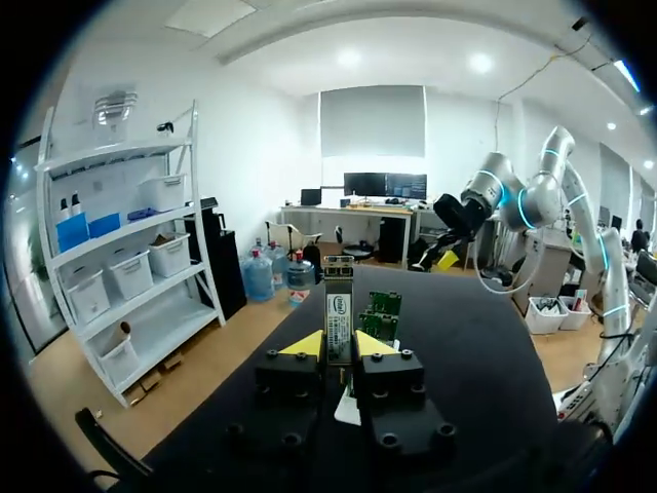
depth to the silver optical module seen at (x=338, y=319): 0.10 metres.
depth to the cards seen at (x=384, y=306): 0.40 metres.
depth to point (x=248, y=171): 2.24 metres.
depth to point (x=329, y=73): 2.10 metres.
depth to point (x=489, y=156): 0.43 metres.
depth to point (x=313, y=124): 3.07 metres.
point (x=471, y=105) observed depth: 2.12 metres.
